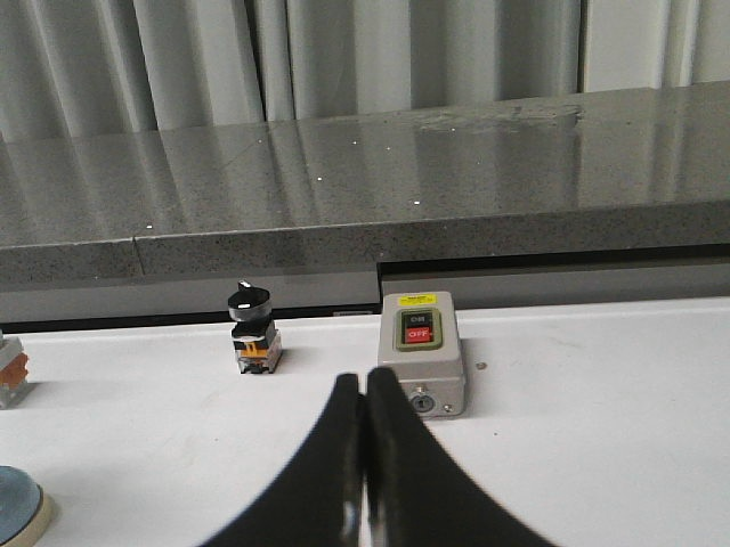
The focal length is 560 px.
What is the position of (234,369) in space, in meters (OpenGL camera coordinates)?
(-0.108, -0.093, -0.478)

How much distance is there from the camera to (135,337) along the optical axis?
21.43 inches

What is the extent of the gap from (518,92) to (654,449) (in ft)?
2.787

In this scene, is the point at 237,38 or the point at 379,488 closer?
the point at 379,488

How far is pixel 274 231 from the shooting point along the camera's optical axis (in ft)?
1.662

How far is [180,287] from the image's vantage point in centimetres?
55.0

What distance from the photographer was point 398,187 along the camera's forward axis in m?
0.592

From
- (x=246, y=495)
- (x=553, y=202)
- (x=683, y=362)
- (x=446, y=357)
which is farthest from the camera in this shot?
(x=553, y=202)

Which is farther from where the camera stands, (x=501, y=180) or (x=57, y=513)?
(x=501, y=180)

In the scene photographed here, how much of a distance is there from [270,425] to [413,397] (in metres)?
0.107

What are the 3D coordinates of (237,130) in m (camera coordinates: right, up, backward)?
(-0.226, 0.237, -1.029)

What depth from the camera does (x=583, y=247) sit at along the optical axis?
48.5cm

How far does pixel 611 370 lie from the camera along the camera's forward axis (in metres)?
0.423

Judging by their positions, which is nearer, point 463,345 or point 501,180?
point 463,345

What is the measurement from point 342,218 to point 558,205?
190mm

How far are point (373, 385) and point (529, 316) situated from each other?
0.431 m

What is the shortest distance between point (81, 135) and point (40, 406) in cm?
83.9

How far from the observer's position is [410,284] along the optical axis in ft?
1.741

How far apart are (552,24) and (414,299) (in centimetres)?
77.1

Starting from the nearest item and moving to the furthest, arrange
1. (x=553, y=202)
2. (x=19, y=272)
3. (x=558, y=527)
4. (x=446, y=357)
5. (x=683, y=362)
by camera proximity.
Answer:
(x=558, y=527) < (x=446, y=357) < (x=683, y=362) < (x=553, y=202) < (x=19, y=272)

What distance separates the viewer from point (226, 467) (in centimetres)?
37.3

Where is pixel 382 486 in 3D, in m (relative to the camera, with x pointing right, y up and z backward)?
(0.003, -0.031, -0.078)

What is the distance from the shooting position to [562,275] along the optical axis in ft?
1.675
